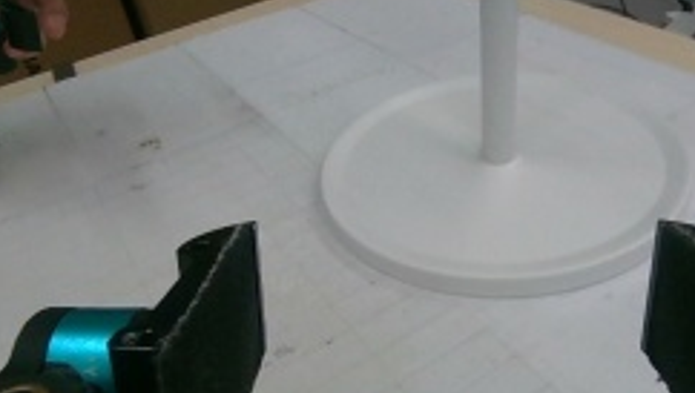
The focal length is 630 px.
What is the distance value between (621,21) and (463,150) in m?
0.286

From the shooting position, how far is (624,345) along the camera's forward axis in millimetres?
250

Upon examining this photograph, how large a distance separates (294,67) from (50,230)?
236mm

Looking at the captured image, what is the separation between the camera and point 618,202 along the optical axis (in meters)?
0.309

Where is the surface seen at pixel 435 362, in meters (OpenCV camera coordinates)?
(0.038, 0.071, 0.259)

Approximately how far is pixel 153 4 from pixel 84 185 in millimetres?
1588

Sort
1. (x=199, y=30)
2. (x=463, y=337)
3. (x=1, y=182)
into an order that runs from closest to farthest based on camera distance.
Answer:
(x=463, y=337), (x=1, y=182), (x=199, y=30)

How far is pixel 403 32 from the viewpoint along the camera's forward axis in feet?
1.824

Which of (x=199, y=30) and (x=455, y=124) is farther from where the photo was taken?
(x=199, y=30)

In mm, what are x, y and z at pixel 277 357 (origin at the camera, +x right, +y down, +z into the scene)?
(-31, 72, 277)

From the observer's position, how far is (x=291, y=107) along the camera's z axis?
0.473 meters

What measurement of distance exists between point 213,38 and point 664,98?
0.405m

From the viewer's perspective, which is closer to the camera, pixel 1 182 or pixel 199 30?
pixel 1 182

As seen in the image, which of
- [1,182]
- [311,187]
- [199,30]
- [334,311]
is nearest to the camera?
[334,311]

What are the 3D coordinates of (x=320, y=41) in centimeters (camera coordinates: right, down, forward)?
(-2.3, -13.7, 56.8)

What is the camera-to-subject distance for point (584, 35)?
50.0 cm

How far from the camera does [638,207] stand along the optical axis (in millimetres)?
303

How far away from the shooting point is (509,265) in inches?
11.22

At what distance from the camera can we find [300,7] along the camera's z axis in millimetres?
649

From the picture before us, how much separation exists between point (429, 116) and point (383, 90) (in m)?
0.074

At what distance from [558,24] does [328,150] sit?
0.929 feet

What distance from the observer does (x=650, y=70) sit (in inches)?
17.31

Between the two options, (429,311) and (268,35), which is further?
(268,35)
